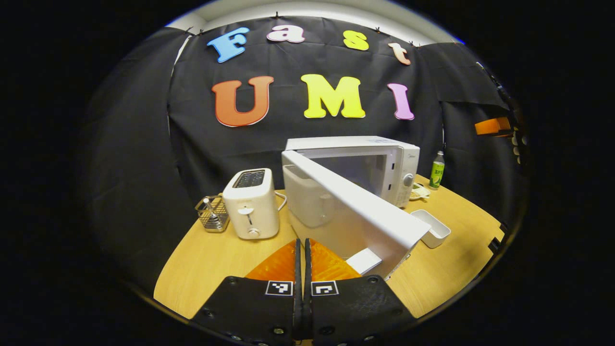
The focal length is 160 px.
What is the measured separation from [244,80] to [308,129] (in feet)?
1.410

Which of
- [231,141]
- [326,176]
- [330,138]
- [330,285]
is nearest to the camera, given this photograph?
[330,285]

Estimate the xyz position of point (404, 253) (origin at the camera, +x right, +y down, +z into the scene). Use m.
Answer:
(0.069, 0.063, 0.079)

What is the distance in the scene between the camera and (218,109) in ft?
1.851

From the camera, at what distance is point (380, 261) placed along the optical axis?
0.323 ft

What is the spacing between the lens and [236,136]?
62.0 cm

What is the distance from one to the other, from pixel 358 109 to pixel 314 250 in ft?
2.633

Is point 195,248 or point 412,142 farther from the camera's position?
point 412,142

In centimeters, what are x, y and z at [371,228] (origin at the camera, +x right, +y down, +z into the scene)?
(5.2, 4.8, 11.0)

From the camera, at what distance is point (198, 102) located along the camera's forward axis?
1.700ft

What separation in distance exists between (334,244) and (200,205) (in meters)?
0.381

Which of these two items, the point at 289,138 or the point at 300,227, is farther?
the point at 289,138

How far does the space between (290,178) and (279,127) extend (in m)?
0.462

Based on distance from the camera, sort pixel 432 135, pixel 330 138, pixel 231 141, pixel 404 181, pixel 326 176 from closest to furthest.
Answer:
pixel 326 176
pixel 404 181
pixel 330 138
pixel 231 141
pixel 432 135

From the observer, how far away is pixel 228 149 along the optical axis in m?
0.626

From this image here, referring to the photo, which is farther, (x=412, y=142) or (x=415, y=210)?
(x=412, y=142)

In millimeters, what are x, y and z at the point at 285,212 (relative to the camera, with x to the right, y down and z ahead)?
(-69, 137, 490)

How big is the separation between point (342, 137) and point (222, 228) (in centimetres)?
53.4

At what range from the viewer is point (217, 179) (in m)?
0.655

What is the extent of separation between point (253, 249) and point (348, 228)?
28.8 cm

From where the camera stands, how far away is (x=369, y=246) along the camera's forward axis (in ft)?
0.371

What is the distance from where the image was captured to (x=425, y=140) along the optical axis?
0.748 m

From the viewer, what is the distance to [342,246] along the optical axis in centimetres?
15.5
